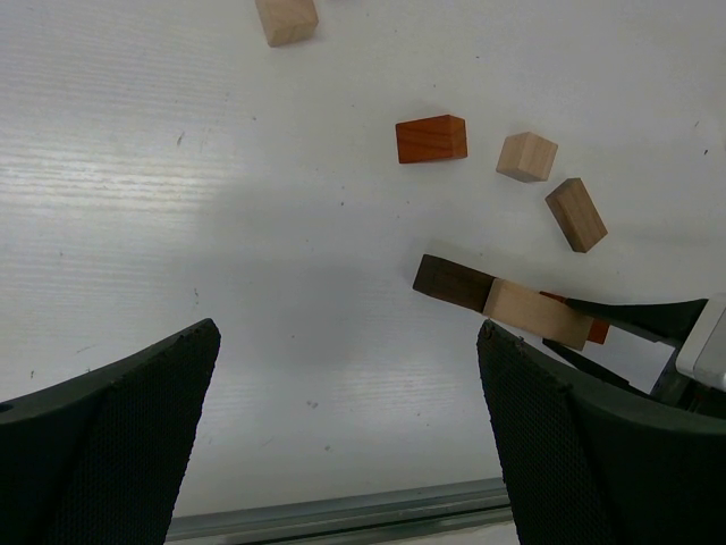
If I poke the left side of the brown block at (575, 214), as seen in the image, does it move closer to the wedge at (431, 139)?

no

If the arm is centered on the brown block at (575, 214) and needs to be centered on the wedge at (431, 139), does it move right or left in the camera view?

left

